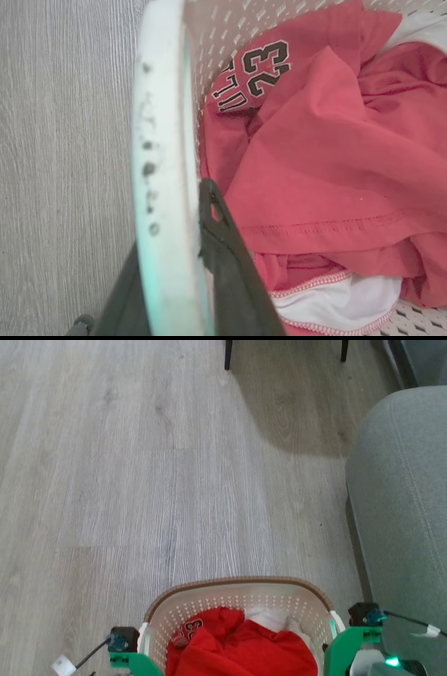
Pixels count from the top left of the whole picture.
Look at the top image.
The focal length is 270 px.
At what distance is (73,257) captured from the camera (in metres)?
0.34

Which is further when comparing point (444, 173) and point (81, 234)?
point (81, 234)

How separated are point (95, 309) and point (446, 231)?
384 mm

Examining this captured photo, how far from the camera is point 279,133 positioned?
5.44 inches

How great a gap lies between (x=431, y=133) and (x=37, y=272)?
42.9 centimetres

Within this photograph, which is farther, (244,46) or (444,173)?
(244,46)

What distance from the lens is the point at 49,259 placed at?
339 millimetres

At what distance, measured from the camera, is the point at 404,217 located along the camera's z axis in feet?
0.50

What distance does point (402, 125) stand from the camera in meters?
0.16

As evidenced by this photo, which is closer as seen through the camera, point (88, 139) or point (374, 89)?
point (374, 89)

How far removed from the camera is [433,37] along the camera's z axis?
17.8cm

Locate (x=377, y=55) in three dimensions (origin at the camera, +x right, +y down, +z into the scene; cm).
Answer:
(10.4, -7.7, 18.7)

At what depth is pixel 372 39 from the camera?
0.577ft

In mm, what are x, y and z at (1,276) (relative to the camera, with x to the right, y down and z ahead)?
(-290, 143, 329)

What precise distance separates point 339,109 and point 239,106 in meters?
0.06

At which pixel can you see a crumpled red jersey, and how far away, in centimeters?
[372,143], 13.2 centimeters

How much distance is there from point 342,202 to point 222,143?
7.5 cm

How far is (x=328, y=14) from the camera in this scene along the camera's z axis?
163 mm
